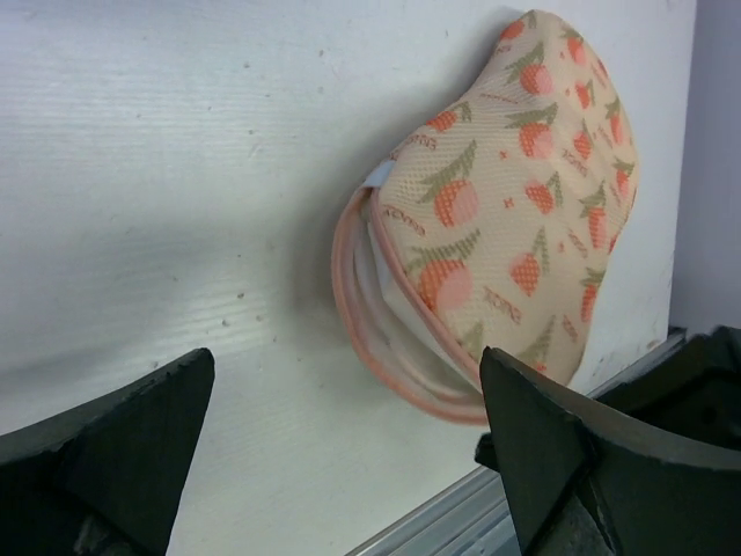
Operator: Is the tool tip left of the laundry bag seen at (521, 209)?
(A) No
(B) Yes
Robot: (B)
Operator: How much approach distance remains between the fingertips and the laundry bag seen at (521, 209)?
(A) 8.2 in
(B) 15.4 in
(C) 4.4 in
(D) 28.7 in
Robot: (C)
